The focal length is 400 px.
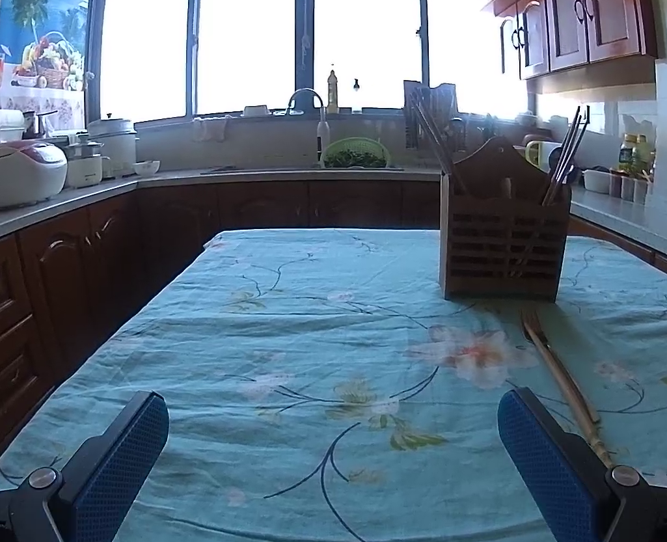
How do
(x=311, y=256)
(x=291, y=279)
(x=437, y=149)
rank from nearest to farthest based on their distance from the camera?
1. (x=437, y=149)
2. (x=291, y=279)
3. (x=311, y=256)

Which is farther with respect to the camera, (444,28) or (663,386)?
(444,28)

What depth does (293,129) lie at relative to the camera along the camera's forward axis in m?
1.91

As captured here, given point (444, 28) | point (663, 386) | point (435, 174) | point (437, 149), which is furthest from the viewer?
point (444, 28)

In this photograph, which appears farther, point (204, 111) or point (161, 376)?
point (204, 111)

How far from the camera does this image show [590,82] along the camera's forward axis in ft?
4.37

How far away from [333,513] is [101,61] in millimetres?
2695

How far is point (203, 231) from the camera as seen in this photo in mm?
1526

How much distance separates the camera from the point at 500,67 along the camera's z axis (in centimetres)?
180.6

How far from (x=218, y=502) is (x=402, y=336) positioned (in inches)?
8.82

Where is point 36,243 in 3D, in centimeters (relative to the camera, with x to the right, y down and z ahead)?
(-82.0, -8.1, 88.1)

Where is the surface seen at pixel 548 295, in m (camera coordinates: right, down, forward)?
(0.254, 0.028, 0.425)

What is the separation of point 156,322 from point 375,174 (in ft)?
3.92

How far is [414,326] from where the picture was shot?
1.224ft

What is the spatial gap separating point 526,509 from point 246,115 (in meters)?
2.09

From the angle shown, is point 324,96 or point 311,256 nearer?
point 311,256

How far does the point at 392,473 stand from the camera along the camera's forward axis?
198mm

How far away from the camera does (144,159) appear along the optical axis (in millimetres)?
1977

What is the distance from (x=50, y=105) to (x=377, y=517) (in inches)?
91.78

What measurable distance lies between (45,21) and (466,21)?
7.641ft

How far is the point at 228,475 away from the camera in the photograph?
7.67 inches

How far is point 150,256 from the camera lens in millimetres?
1554

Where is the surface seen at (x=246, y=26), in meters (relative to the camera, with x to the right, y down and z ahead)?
(-0.489, -1.386, 1.926)
